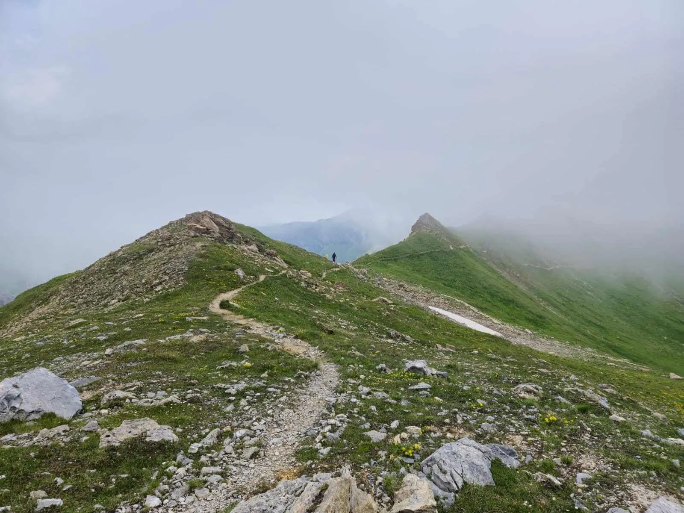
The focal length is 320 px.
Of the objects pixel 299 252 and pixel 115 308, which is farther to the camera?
pixel 299 252

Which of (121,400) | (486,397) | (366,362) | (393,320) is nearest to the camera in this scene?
(121,400)

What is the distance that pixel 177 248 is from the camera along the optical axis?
50.1 metres

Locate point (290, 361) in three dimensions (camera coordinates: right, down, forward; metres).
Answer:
(-3.65, 7.52, 22.59)

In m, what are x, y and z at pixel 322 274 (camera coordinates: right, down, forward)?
(-3.68, 3.51, 61.19)

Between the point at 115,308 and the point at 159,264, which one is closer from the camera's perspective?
the point at 115,308

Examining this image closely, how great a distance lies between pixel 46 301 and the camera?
4891cm

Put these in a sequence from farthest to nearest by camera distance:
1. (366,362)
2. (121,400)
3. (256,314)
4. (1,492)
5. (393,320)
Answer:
(393,320) > (256,314) > (366,362) > (121,400) > (1,492)

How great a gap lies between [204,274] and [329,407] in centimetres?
3157

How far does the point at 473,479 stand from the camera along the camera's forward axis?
10.4 m

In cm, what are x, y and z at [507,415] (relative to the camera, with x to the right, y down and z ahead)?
(856, 821, 1636)

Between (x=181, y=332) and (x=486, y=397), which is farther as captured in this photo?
(x=181, y=332)

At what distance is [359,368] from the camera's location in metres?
23.4

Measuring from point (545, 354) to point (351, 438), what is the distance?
51549mm

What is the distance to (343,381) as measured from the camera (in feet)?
66.9

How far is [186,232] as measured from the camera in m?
57.5

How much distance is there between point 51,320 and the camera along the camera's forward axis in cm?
3588

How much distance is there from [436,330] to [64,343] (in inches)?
1654

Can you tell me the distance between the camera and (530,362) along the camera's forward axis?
37969 millimetres

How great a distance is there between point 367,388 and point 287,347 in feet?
30.5

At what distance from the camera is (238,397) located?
54.3 feet

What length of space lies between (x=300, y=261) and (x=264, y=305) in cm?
2999

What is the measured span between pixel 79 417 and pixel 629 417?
1136 inches
